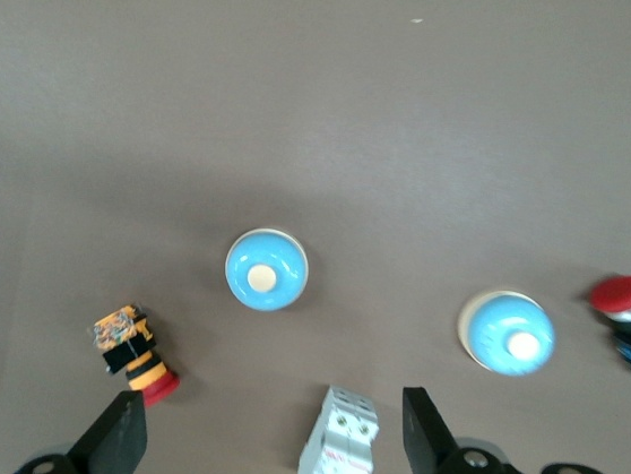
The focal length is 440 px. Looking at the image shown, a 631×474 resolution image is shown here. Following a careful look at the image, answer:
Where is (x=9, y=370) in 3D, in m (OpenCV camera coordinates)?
(-0.261, 0.114, 0.363)

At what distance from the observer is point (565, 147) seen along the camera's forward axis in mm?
331

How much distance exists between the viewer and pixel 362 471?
0.297 m

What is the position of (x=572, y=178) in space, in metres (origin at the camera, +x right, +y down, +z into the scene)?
(0.194, -0.044, 0.333)

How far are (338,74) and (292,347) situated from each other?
8.54 inches

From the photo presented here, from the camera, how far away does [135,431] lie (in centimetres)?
13.8

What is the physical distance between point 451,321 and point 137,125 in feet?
0.956

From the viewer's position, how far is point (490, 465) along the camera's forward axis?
0.102 meters

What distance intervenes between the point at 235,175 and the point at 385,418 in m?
0.230

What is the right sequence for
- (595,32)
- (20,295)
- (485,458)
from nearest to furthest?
(485,458)
(595,32)
(20,295)

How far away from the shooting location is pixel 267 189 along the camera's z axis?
340mm

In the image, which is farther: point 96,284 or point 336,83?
point 96,284

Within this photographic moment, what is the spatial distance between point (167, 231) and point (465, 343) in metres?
0.251

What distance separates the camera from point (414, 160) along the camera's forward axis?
33.5 centimetres

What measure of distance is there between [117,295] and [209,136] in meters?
0.151

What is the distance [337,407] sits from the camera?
1.055 ft

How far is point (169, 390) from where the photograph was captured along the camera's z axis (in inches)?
13.03

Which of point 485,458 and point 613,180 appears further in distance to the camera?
point 613,180

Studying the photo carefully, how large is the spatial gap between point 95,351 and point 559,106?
1.356ft

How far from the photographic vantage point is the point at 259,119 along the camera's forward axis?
334 mm

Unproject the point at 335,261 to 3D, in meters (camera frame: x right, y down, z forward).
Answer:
(0.015, 0.020, 0.346)

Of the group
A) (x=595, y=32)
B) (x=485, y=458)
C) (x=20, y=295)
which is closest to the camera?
(x=485, y=458)
